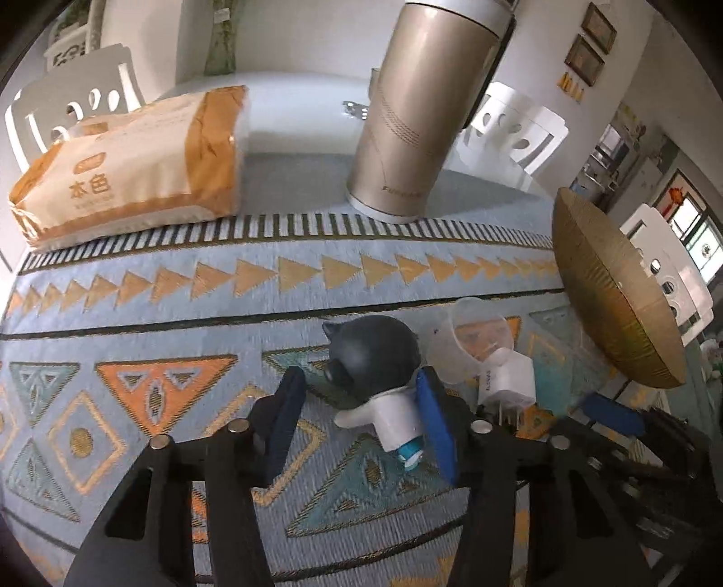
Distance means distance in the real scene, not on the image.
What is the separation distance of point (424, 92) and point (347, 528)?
0.24m

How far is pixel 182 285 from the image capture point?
13.8 centimetres

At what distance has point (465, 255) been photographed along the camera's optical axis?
21.7 cm

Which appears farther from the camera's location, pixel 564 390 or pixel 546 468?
pixel 564 390

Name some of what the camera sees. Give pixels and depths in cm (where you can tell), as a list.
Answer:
- patterned mat [181, 289]: 13.6 cm
- clear cup [470, 334]
- pig toy [375, 361]: 10.8 cm

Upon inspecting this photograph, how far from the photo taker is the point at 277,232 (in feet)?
0.59

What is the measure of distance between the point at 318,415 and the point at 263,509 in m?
0.05

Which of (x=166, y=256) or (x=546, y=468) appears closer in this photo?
(x=546, y=468)

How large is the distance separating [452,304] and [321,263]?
9.1 centimetres

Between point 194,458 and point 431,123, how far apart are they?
209 mm

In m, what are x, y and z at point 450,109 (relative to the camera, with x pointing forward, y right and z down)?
(0.145, 0.061, -0.128)

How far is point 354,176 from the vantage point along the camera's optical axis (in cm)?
20.5

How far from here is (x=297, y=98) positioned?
1.250 feet

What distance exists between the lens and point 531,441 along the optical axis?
0.217 feet

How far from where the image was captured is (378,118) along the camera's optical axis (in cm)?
15.9

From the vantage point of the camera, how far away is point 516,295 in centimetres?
20.7

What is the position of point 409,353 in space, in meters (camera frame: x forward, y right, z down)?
(0.115, 0.021, 0.022)

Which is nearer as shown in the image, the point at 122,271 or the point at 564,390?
the point at 122,271
